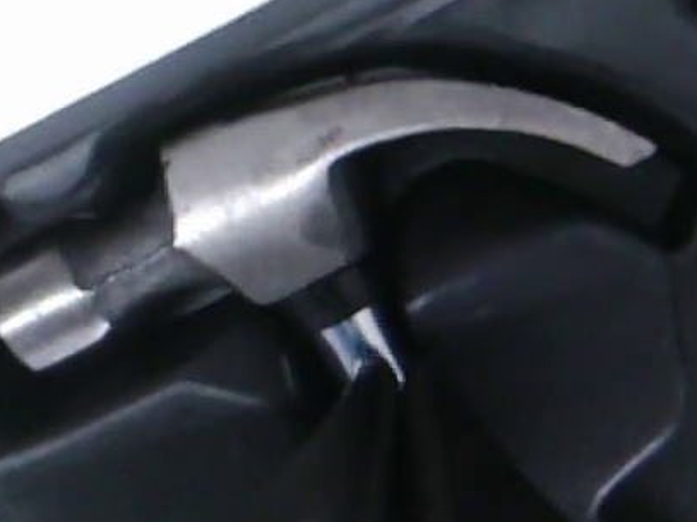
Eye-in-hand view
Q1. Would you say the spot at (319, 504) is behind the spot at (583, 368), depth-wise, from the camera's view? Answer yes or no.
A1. No

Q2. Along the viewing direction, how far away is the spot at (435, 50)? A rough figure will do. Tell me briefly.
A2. 5 inches.

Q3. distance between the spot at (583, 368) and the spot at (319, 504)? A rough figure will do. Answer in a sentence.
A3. I get 2 inches.

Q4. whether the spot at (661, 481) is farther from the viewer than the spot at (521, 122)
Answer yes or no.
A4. Yes

